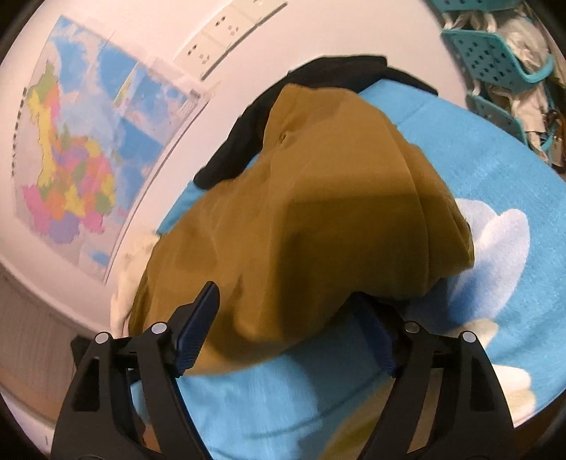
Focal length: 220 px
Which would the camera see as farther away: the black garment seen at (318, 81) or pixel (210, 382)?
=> The black garment seen at (318, 81)
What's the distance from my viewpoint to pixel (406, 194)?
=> Approx. 0.068m
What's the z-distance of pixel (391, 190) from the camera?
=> Approx. 0.069m
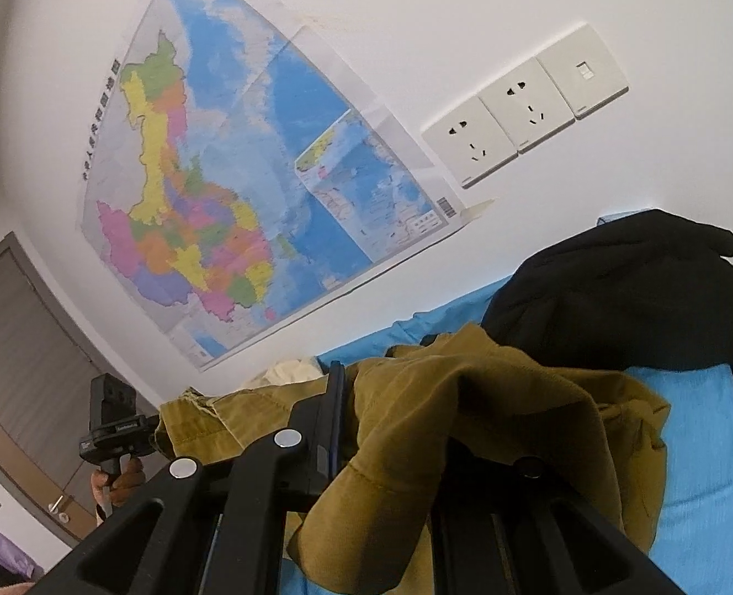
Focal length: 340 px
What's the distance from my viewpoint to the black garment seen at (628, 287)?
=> Approx. 0.279m
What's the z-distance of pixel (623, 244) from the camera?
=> Approx. 0.312m
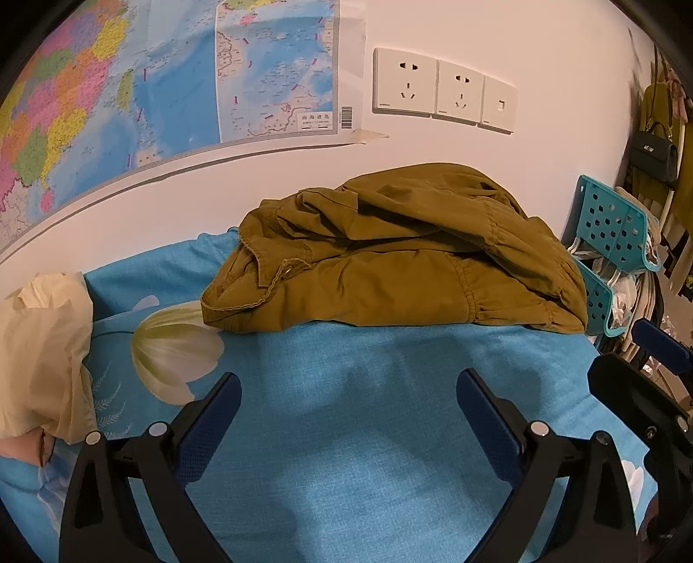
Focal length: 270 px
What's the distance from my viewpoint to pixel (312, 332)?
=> Approx. 0.216m
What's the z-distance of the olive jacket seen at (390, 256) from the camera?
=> Approx. 0.208m
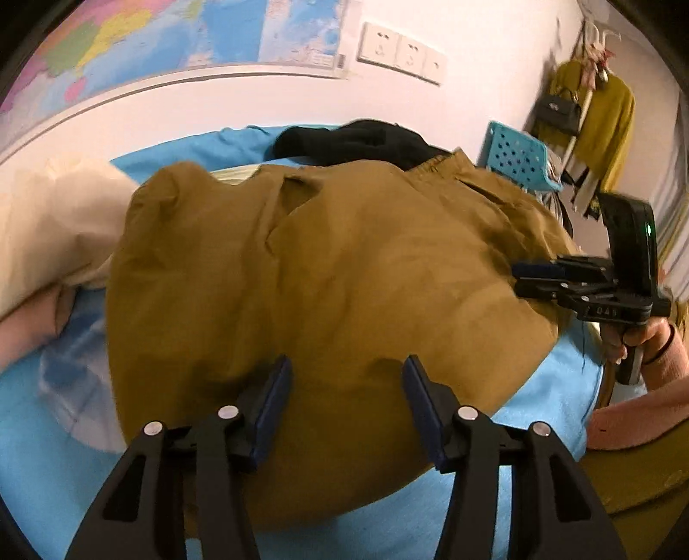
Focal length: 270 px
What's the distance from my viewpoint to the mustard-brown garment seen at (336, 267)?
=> Approx. 0.151m
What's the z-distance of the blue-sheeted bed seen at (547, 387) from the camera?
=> Approx. 0.156m
